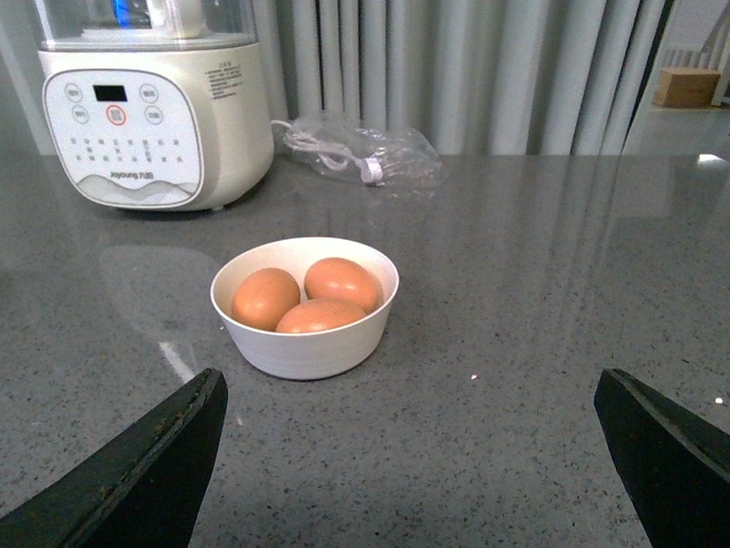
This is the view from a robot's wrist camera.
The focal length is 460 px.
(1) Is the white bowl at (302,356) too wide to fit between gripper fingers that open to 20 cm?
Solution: No.
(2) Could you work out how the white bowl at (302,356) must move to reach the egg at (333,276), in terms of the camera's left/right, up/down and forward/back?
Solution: Right by 1 cm, up by 4 cm, forward by 5 cm.
